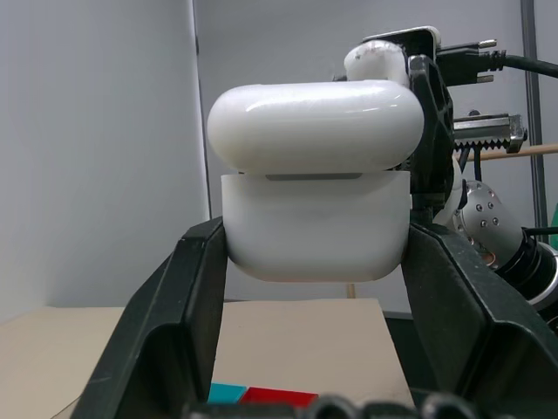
Q: What depth does the camera see the point at (335,269) at?
A: 9.0 cm
Q: Quick one: depth of the case at pixel (314,210)?
A: 8.9 cm
Q: Find which of the point at (261,88) and the point at (439,177) lies farther from the camera.
A: the point at (439,177)
Q: Would you say the point at (323,115) sits under 4 cm away from the camera? (Y/N)
A: N
Q: Checking: how far is the case at pixel (314,210) from the point at (459,285)?
A: 3.8 cm
Q: The point at (357,100): more than 12 cm from the lens or not? (Y/N)
A: N
Q: What's the depth to the point at (397,143)?
A: 7.6 cm
Q: How far does the camera sit from the point at (459,285)?
A: 6.6 cm
